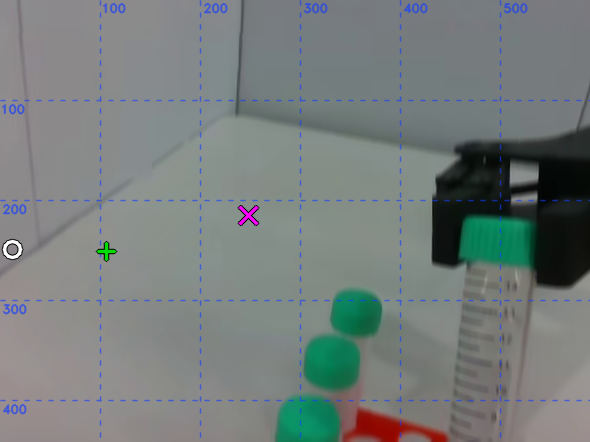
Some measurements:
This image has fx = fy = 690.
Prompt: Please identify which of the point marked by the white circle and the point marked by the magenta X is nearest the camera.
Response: the point marked by the white circle

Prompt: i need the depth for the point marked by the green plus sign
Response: about 20.3 inches

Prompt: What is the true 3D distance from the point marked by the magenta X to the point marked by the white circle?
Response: about 7.6 inches

